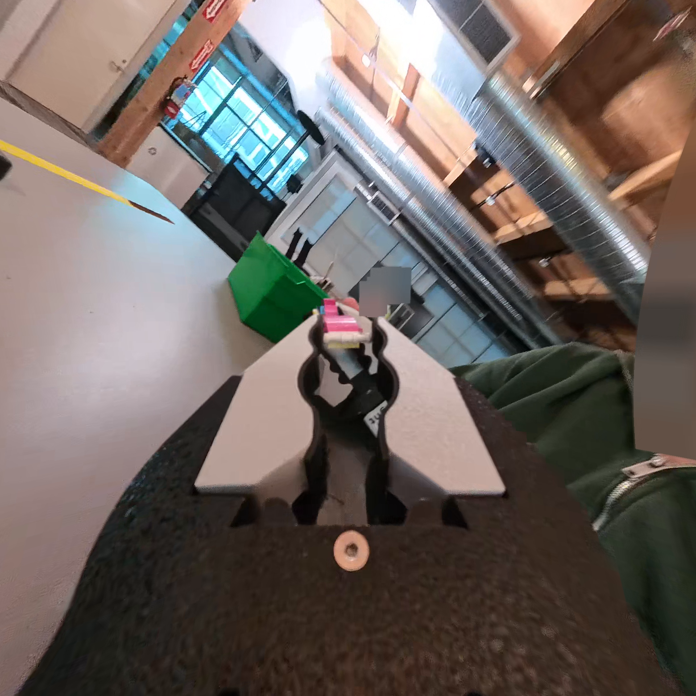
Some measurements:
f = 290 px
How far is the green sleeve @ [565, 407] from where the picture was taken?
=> 0.33 meters
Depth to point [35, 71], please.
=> 2.99 meters
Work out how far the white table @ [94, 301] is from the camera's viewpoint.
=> 0.21 meters
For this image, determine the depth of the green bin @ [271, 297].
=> 0.41 meters
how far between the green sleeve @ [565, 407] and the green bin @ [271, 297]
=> 0.39 meters
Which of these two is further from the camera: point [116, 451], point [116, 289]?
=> point [116, 289]
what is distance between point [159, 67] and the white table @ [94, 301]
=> 3.81 meters
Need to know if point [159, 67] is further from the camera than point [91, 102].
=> no
